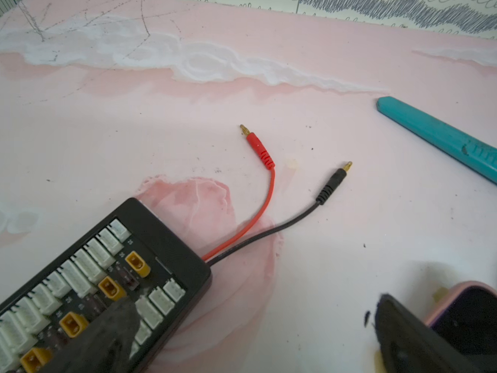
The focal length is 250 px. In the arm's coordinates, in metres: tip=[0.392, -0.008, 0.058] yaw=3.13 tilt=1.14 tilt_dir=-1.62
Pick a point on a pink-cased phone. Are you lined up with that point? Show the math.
Pink-cased phone: at (454, 293)
Where the gripper would land, going straight down: (247, 329)
Offset right in the image ≈ 0.114 m
Offset up in the image ≈ 0.015 m
Image right, in the arm's axes = (cos(yaw), sin(yaw)) = (cos(3.13), sin(3.13)) = (-1.000, 0.012)
Image up, in the arm's axes = (-sin(yaw), cos(yaw)) = (-0.012, -1.000)
Move = offset right × image right + offset up × image up = 0.114 × (-1.000, 0.012) + 0.015 × (-0.012, -1.000) = (-0.114, -0.014) m
Goal = tip + move = (0.392, -0.008) + (-0.114, -0.014) = (0.278, -0.022) m
Length of the move = √((-0.114)² + (-0.014)²) = 0.115 m
Lined up (within 0.02 m)? 0.115 ≥ 0.02, so no
